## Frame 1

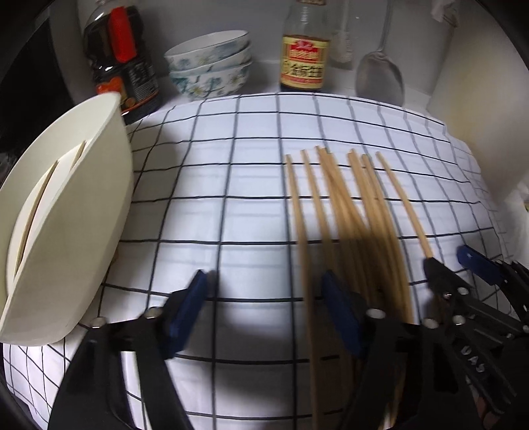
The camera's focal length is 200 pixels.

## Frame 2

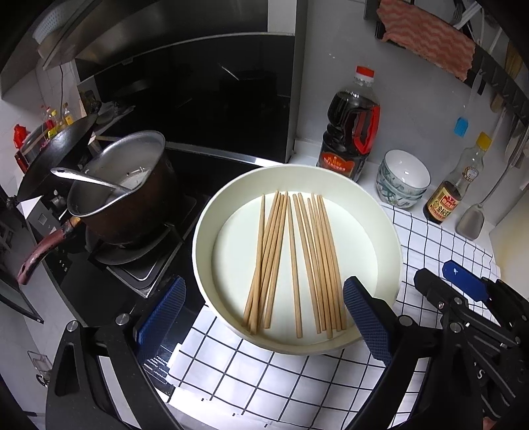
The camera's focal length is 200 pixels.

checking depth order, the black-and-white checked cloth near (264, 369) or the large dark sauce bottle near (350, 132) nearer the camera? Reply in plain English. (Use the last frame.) The black-and-white checked cloth is the nearer one.
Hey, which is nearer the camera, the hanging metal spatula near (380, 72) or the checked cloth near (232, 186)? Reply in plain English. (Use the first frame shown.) It's the checked cloth.
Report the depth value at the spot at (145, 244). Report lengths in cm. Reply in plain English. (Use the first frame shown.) Maybe 13 cm.
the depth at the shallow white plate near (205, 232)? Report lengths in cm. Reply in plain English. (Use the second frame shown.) Approximately 28 cm.
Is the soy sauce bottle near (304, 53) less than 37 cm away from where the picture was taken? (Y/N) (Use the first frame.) Y
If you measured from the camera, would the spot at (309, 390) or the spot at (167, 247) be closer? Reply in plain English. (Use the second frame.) That's the spot at (309, 390).
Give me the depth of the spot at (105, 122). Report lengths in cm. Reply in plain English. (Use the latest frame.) About 71 cm from the camera.
